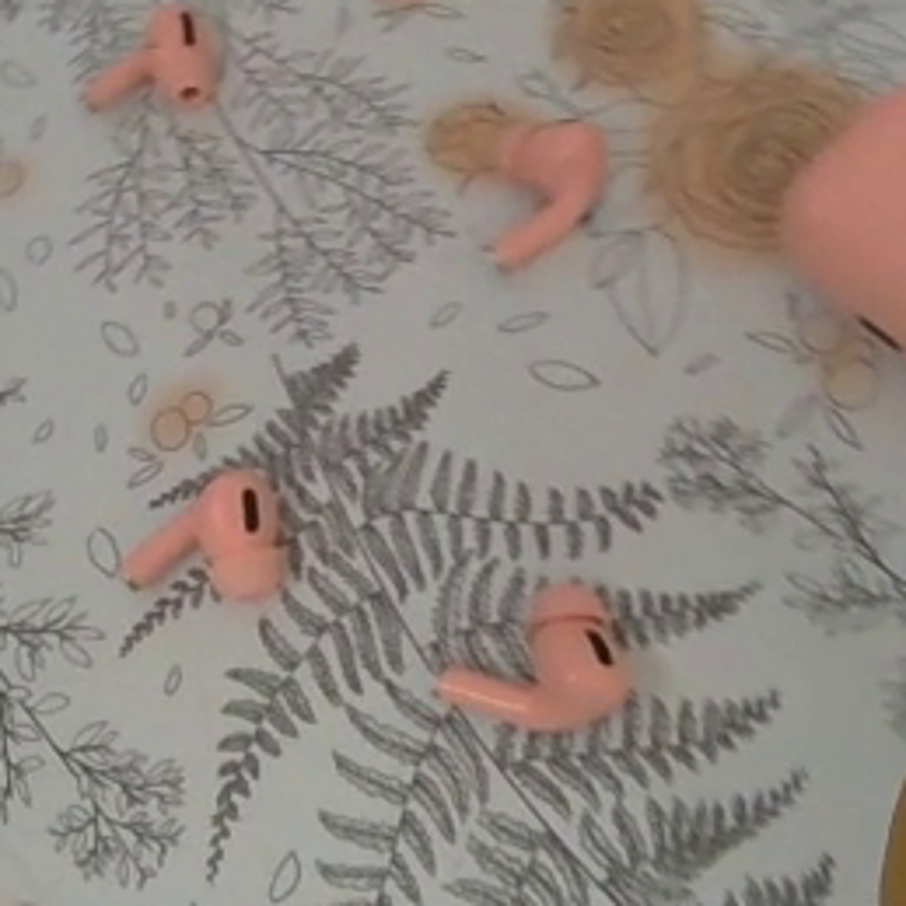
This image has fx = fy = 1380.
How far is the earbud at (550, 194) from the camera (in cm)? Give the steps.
Actual size ≈ 2.4 cm
Endpoints: (550, 124), (550, 250)
Size in pixels = 250 − 124 = 126 px
Distance from the camera = focal length × actual size / size in pixels = 1380 × 2.4 / 126 = 26.3 cm
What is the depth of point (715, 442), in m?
0.24
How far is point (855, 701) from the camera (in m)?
0.22
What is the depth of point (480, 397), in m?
0.26
